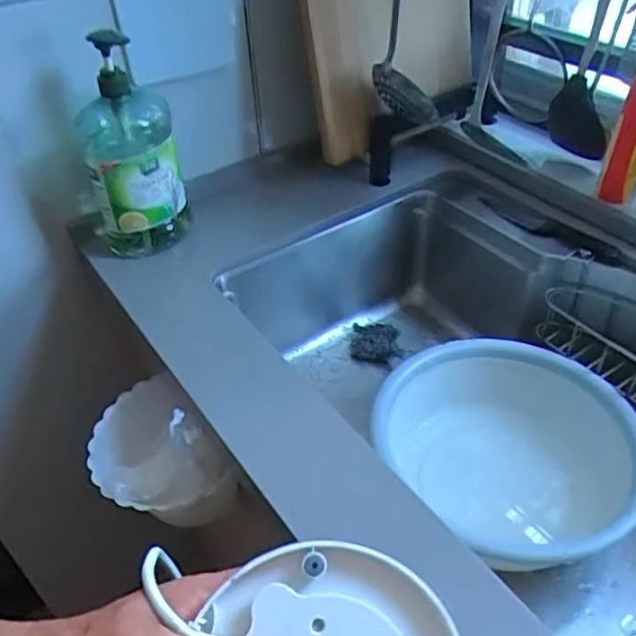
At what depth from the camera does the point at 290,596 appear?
0.318 meters

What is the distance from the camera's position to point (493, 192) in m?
1.028

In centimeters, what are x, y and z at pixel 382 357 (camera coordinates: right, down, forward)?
(10.0, 6.2, 98.8)

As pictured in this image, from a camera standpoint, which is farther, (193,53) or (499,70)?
(499,70)

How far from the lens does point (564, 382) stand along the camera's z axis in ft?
2.742

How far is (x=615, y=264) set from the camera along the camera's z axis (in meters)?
0.852

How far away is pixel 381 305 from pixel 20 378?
58.5cm

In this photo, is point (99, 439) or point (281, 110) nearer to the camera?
point (99, 439)

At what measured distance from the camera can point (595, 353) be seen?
2.797 feet

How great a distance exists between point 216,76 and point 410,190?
374 millimetres

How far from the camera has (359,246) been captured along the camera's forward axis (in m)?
1.085

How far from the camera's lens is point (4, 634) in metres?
0.314

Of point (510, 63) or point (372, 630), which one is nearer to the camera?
point (372, 630)

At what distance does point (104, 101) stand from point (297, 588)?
661 millimetres

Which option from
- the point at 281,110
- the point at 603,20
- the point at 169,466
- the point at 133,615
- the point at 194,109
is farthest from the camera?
the point at 194,109

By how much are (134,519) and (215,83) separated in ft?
2.317

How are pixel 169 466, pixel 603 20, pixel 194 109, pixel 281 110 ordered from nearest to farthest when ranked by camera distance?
pixel 169 466
pixel 603 20
pixel 281 110
pixel 194 109

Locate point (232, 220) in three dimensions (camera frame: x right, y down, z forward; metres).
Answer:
(-0.128, -0.145, 0.946)

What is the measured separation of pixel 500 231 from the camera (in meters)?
0.952

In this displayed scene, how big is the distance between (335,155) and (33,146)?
408mm

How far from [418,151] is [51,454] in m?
0.783

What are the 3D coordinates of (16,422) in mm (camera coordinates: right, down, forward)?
(-449, 156, 945)

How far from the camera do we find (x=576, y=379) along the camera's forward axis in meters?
0.826
